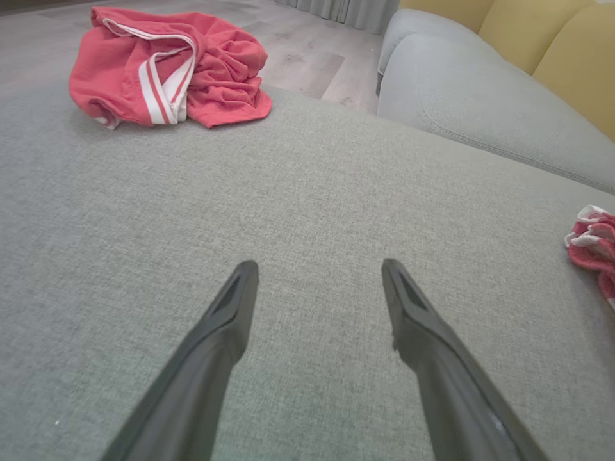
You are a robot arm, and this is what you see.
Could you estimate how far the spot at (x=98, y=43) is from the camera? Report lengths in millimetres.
Approx. 271 millimetres
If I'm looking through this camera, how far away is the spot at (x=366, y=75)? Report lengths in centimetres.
Approx. 196.2 centimetres
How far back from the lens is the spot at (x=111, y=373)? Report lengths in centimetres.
Approx. 13.1 centimetres
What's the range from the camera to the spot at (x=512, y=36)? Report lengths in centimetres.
Approx. 167.7 centimetres
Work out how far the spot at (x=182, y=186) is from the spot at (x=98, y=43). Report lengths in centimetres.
Approx. 17.1 centimetres
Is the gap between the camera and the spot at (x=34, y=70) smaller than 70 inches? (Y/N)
Y
